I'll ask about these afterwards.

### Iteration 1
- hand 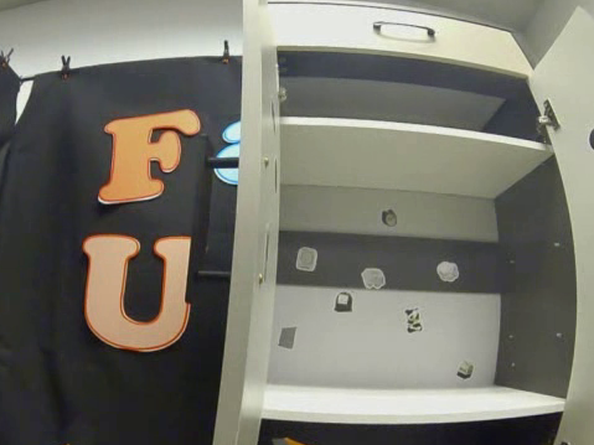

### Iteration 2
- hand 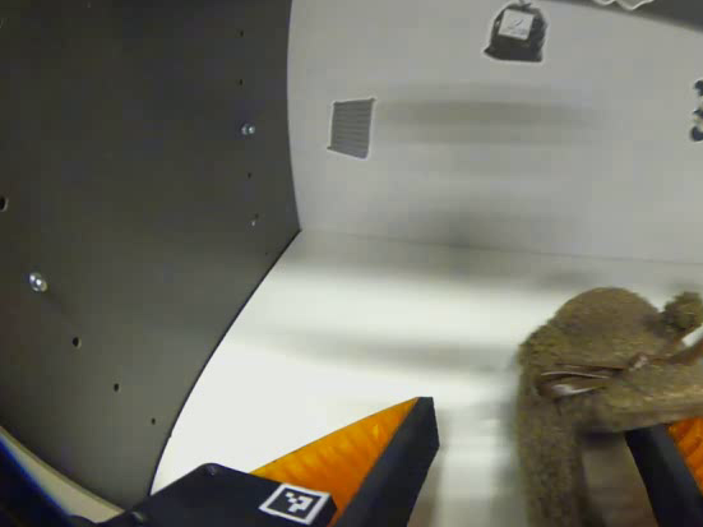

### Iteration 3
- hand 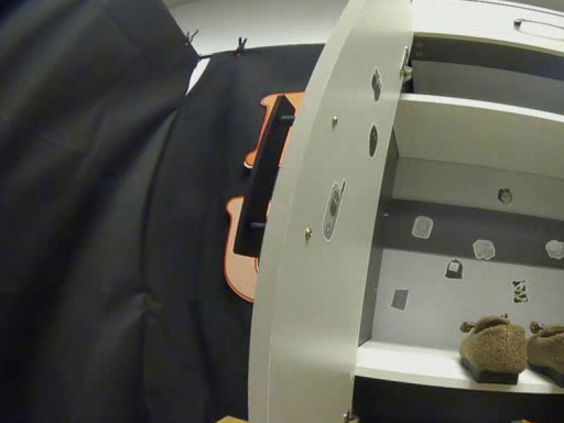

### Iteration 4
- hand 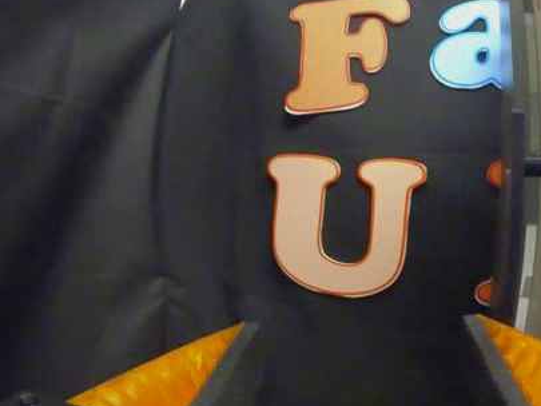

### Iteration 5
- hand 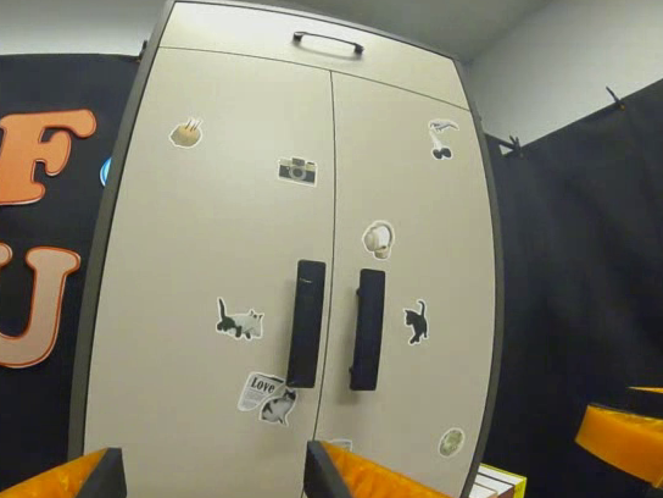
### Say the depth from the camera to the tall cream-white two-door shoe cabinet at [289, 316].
about 42.6 centimeters

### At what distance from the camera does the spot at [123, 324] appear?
about 35.7 centimeters

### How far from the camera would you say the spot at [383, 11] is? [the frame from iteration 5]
about 177.9 centimeters

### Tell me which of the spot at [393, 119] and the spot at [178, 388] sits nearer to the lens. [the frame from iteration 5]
the spot at [178, 388]

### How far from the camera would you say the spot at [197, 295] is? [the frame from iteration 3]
about 108.7 centimeters

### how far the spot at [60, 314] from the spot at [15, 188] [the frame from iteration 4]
about 27.4 centimeters

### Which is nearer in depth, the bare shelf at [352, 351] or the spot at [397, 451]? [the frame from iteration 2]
the spot at [397, 451]

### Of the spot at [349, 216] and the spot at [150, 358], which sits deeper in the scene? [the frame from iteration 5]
the spot at [349, 216]

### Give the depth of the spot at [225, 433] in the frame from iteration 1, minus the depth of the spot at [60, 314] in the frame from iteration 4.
-49.9 centimeters

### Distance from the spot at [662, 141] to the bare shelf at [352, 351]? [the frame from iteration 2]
about 25.1 centimeters

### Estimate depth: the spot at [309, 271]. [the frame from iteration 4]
about 91.1 centimeters

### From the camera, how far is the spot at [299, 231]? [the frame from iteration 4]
about 91.4 centimeters

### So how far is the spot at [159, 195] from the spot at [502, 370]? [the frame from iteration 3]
about 105.1 centimeters

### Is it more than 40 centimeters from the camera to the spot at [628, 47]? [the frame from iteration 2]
no

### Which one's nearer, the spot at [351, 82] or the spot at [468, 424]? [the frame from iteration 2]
the spot at [468, 424]

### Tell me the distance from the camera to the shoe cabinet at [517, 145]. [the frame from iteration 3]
about 53.8 centimeters

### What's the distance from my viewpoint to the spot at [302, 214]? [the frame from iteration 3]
about 24.9 centimeters

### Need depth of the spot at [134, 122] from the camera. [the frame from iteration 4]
about 91.5 centimeters

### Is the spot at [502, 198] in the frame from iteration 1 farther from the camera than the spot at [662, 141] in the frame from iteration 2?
yes

